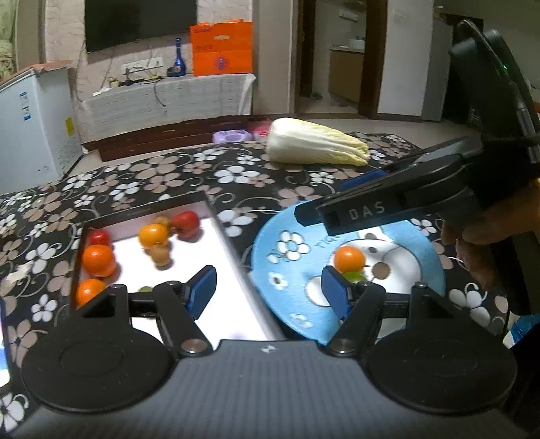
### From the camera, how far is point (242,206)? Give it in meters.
0.363 meters.

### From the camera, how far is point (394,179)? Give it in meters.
0.124 meters.

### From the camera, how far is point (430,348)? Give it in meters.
0.050 meters.

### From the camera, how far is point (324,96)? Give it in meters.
3.342 meters.

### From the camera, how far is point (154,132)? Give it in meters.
1.594 meters.

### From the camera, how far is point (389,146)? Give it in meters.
0.590 meters.

